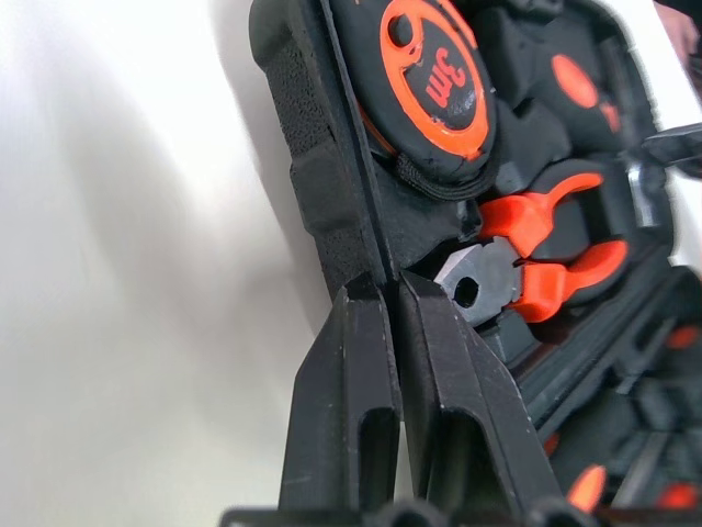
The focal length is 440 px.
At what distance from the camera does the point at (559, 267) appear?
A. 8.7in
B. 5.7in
B
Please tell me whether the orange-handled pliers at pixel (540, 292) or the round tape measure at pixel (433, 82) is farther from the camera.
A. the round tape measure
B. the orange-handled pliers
B
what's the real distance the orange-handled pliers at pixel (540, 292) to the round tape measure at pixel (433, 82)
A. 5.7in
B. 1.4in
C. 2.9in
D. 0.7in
C
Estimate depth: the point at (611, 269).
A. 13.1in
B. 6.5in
B
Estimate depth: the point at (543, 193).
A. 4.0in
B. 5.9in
B
